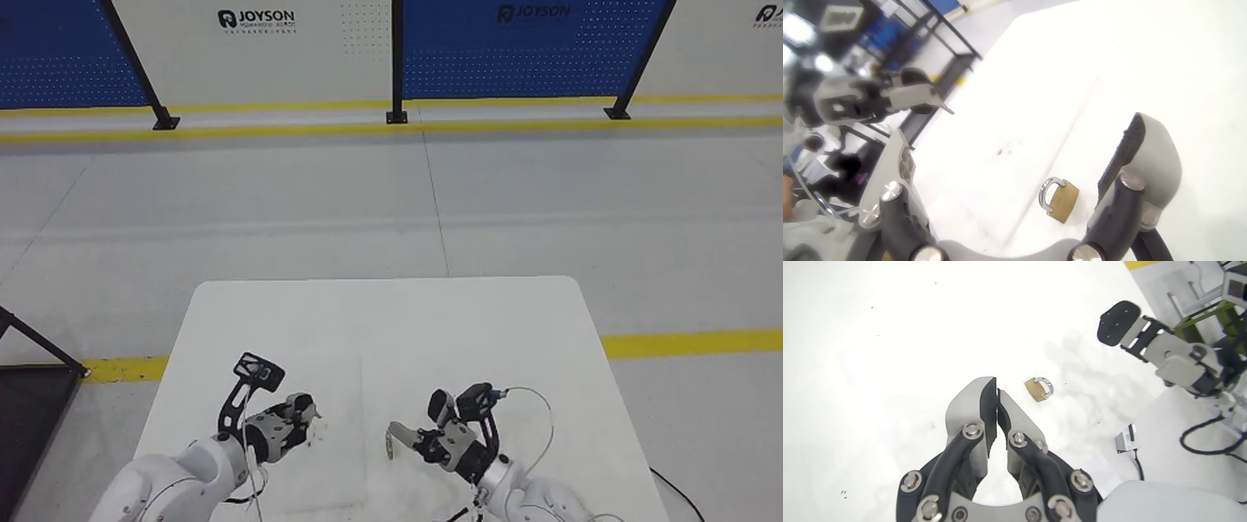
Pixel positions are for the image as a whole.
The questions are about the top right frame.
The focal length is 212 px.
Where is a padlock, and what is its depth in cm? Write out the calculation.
Pixel: (1061, 199)
Endpoints: (1047, 215), (1066, 180)
Apparent span = √((1066 - 1047)² + (215 - 180)²) = 40 px
True span ≈ 4.5 cm
Depth = focal length · true span / apparent span = 212 · 4.5 / 40 = 23.9 cm
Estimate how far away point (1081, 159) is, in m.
0.278
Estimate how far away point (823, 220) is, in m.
1.216
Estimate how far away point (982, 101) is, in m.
0.534
